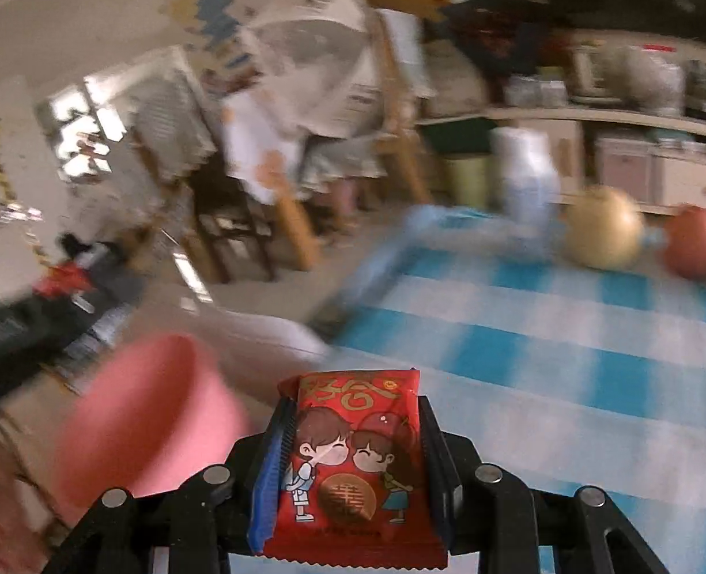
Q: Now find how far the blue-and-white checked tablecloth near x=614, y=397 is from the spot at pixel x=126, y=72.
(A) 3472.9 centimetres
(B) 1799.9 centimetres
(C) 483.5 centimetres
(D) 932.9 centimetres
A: C
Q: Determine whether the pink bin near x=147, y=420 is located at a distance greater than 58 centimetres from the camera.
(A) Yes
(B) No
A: B
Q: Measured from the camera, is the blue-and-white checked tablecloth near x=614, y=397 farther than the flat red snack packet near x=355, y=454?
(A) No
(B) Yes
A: B
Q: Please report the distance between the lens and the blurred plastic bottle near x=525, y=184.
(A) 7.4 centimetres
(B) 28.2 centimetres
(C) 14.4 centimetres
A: B
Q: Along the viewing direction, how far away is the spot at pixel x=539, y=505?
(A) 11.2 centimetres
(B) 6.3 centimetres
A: B
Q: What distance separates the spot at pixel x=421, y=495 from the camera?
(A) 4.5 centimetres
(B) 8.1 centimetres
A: B
